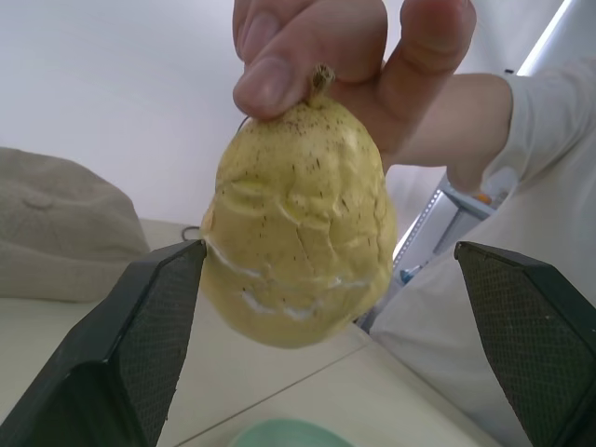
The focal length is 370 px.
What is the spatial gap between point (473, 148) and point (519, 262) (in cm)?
24.6

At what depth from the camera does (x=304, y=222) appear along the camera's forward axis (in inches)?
3.48

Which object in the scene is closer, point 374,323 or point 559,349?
point 559,349

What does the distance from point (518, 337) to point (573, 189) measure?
0.434 metres

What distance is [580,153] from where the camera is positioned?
0.404 m

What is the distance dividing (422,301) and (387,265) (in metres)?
0.664

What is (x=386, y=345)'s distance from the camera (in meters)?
0.743

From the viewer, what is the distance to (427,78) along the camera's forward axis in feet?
0.414

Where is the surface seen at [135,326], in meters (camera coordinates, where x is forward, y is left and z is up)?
(0.062, 0.028, -0.017)

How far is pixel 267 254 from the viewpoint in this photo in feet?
0.297

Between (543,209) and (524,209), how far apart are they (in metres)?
0.030

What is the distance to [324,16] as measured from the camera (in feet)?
0.339

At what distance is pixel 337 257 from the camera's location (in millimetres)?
92

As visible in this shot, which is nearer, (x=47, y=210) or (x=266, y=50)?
(x=266, y=50)

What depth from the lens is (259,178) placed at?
0.088 meters

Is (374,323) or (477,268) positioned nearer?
(477,268)

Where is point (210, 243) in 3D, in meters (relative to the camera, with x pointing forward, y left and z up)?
(0.096, 0.023, -0.005)

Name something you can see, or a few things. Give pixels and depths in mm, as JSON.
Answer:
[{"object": "fruit", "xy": [298, 228], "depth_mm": 89}]
